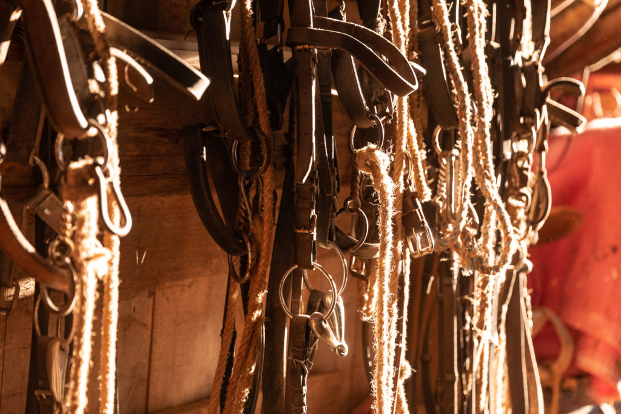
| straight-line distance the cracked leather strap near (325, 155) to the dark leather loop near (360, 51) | 148 millimetres. |
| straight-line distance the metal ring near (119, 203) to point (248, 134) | 226 millimetres. |
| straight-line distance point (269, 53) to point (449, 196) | 333 millimetres. |
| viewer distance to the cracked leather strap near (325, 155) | 1034 millimetres. |
